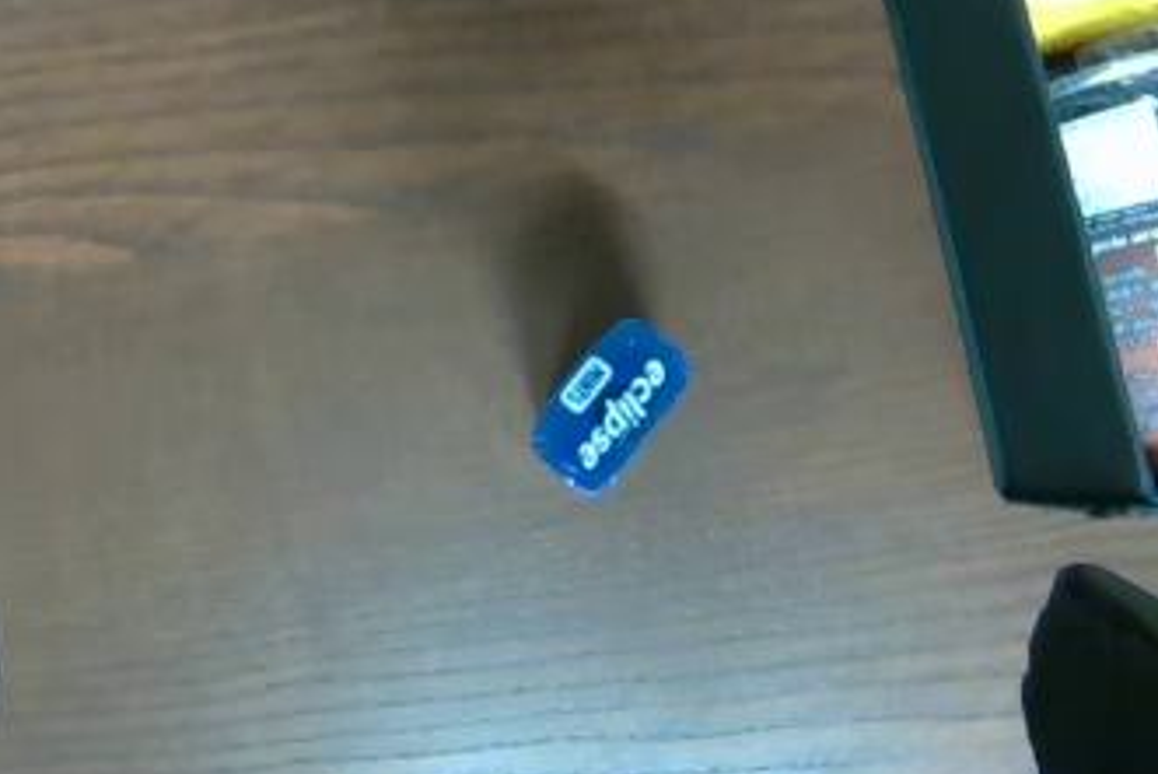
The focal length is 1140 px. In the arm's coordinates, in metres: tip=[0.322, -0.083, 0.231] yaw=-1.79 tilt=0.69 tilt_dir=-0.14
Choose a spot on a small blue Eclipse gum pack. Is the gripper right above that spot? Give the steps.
Small blue Eclipse gum pack: at (624, 383)
Spot straight below the gripper: (545, 525)
Gap right in the image ≈ 0.019 m
Gap up in the image ≈ 0.034 m
Image right, in the arm's axes = (cos(yaw), sin(yaw)) = (cos(-1.79), sin(-1.79)) = (-0.217, -0.976)
Image up, in the arm's axes = (-sin(yaw), cos(yaw)) = (0.976, -0.217)
Move = gap right · image right + gap up · image up = 0.019 · (-0.217, -0.976) + 0.034 · (0.976, -0.217) = (0.029, -0.026) m
Goal = tip + move = (0.322, -0.083) + (0.029, -0.026) = (0.351, -0.109) m
Distance to move = √(0.029² + (-0.026)²) = 0.039 m
Lined up (within 0.02 m)? 0.039 ≥ 0.02, so no
